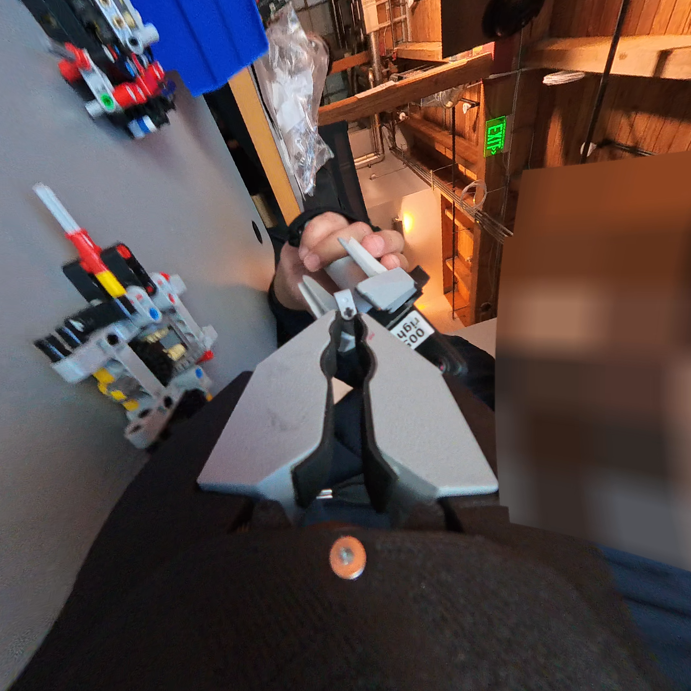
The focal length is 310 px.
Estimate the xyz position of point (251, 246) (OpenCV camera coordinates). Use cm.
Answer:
(-12.4, -13.2, 40.7)

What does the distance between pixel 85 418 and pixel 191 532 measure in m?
0.08

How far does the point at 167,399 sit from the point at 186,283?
109mm

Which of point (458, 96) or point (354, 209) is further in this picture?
point (458, 96)

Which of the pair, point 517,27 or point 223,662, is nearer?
point 223,662

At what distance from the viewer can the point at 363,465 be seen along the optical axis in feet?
0.27

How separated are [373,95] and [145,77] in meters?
3.83

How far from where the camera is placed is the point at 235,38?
0.776 feet

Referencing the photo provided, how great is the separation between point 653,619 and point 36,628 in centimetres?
39.3

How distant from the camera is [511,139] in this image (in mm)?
3551

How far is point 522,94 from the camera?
3297mm

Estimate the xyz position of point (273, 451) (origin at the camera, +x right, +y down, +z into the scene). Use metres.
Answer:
(-0.017, 0.024, 0.072)

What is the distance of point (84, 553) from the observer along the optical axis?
97 millimetres

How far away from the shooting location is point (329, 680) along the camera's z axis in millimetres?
39

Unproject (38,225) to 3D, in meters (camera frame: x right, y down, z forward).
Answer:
(-0.114, -0.045, 0.115)

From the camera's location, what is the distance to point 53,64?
0.15m

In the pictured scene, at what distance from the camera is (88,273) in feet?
0.40

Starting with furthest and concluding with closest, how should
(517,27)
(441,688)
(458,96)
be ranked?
(458,96), (517,27), (441,688)

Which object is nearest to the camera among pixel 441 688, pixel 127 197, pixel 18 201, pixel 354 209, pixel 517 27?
pixel 441 688

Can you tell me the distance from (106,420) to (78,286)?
54 millimetres

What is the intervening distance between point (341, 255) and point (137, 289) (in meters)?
0.15

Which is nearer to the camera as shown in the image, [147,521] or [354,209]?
[147,521]

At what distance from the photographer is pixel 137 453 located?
0.13 meters
